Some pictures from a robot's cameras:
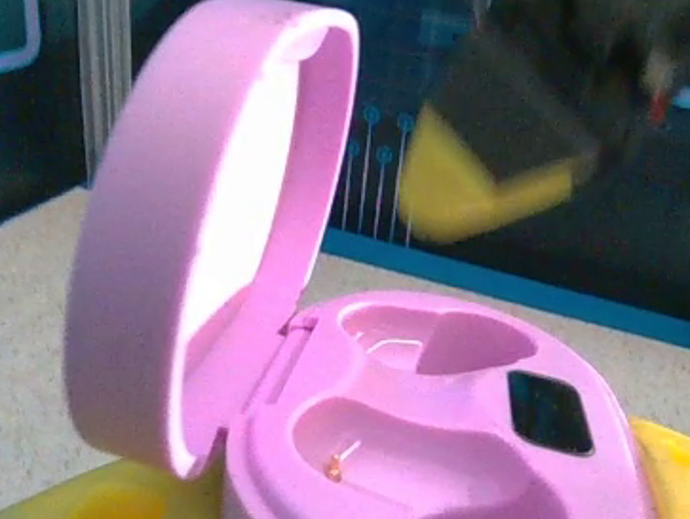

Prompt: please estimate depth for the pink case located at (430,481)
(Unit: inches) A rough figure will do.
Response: 3 inches

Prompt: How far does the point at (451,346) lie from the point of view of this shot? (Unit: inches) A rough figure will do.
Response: 4 inches

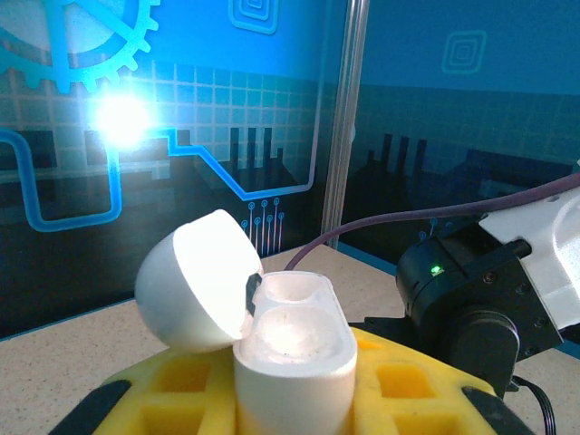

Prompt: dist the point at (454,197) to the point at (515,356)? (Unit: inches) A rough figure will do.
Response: 25 inches

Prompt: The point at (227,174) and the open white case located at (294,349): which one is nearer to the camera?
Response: the open white case located at (294,349)

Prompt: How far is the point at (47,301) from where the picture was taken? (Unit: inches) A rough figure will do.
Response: 22 inches

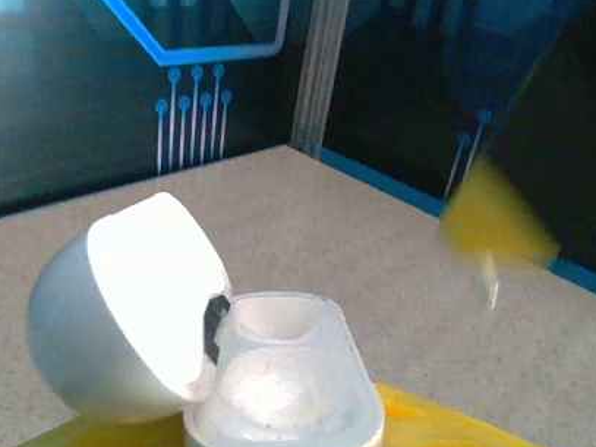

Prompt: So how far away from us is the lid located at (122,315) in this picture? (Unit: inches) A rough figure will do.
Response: 2 inches

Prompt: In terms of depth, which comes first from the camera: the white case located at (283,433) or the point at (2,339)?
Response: the white case located at (283,433)

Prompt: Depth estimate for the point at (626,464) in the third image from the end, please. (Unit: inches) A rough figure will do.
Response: 3 inches

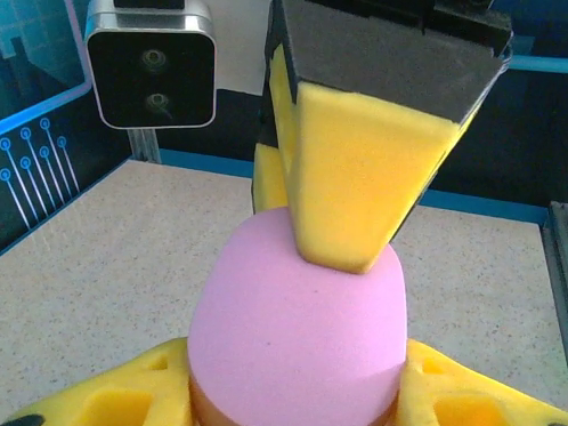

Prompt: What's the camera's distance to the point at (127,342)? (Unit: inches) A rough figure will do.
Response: 19 inches

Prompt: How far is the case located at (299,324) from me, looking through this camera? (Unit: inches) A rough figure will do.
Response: 3 inches

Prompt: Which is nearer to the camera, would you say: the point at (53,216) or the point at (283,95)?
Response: the point at (283,95)

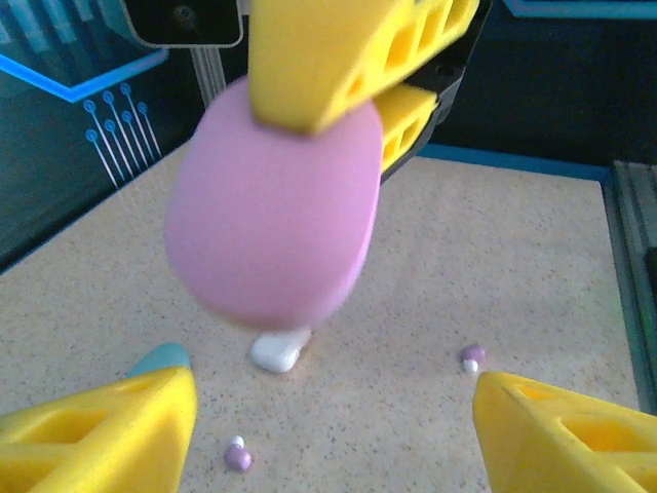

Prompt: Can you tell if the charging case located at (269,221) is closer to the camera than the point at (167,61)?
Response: yes

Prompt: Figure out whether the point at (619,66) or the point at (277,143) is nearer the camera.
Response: the point at (277,143)

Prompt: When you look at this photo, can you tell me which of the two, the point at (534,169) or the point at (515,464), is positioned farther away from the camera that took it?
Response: the point at (534,169)

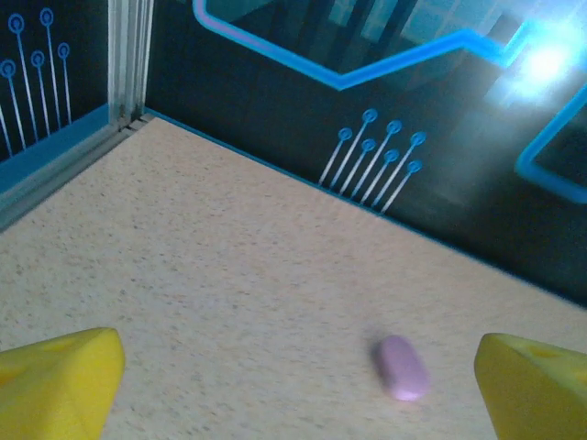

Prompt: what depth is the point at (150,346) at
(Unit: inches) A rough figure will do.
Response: 12 inches

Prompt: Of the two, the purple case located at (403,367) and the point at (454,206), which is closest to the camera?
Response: the purple case located at (403,367)

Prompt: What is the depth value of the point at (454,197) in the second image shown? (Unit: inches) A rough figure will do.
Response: 29 inches

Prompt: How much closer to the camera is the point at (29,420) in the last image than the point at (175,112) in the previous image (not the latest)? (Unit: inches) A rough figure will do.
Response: 27 inches

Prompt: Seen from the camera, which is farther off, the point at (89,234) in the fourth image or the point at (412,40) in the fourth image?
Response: the point at (89,234) in the fourth image

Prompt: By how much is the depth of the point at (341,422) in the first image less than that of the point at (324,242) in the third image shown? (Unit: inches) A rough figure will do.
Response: 23 inches

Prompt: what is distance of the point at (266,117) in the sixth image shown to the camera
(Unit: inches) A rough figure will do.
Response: 21 inches

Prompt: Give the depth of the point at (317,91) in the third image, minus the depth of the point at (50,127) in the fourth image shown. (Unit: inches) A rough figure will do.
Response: 8 inches

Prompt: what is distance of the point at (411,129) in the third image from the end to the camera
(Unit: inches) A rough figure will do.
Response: 4 inches

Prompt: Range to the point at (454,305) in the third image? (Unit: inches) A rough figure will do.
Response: 23 inches

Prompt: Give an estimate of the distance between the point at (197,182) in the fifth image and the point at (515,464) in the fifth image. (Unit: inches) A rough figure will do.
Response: 3 inches

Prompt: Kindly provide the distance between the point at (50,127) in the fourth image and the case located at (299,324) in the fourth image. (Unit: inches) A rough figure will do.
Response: 29 inches

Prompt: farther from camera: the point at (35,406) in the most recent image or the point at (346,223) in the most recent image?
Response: the point at (346,223) in the most recent image

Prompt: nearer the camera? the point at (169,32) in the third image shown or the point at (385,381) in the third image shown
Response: the point at (385,381) in the third image shown

